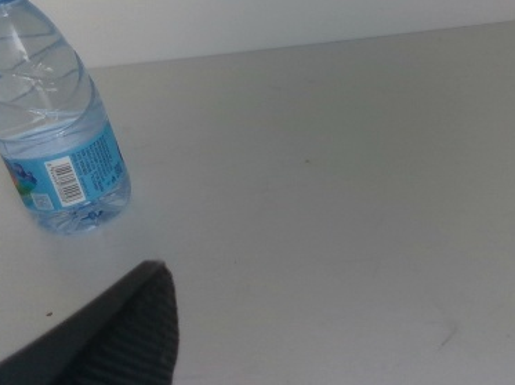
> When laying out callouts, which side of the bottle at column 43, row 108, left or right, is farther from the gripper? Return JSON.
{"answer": "left"}
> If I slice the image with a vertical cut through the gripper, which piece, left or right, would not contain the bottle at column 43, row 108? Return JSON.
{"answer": "right"}
